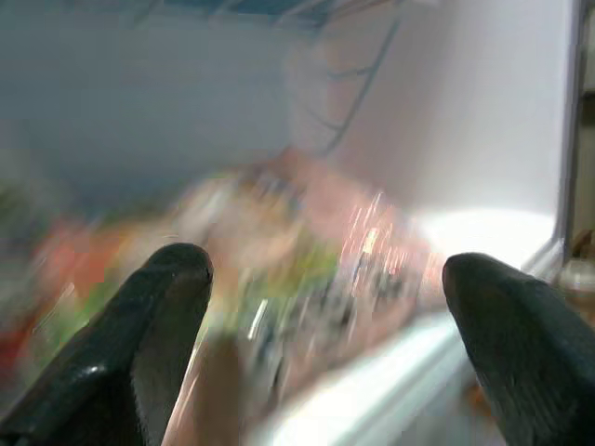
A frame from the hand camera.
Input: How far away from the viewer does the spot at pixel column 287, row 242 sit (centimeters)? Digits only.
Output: 16.8
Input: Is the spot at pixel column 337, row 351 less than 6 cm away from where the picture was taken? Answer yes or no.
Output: No.
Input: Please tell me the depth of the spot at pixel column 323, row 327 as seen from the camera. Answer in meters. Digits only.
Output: 0.146
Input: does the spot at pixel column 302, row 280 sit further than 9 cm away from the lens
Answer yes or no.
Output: Yes.
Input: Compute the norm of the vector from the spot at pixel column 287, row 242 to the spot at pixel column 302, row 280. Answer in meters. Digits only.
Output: 0.021
